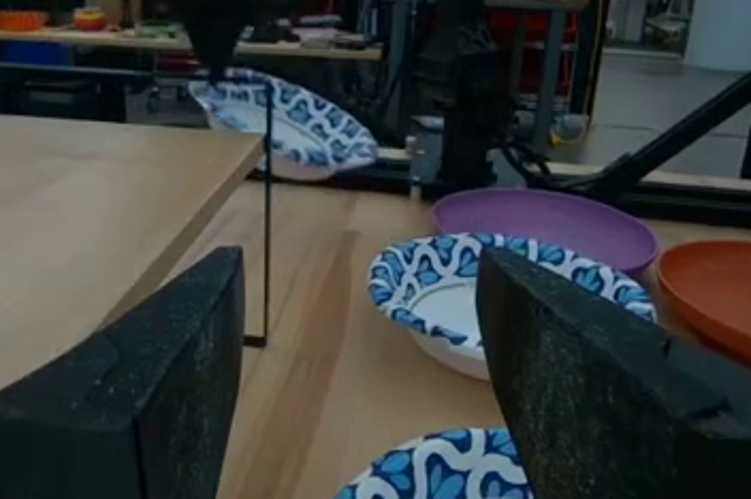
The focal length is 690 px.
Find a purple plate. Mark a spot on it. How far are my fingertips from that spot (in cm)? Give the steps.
Where the fingertips would meet: pixel (374, 285), depth ≈ 11.0 cm
Purple plate: pixel (553, 218), depth ≈ 66.9 cm
Forward = object depth - fingertip depth = 66.9 - 11.0 = 55.9 cm
Right of the fingertips ≈ 22.6 cm
Down from the fingertips ≈ 3.3 cm
Total distance = √(forward² + right² + down²) = √(55.9² + 22.6² + 3.3²) = 60.4 cm
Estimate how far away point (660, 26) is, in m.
4.452
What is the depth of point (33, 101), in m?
3.525
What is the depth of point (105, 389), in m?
0.063
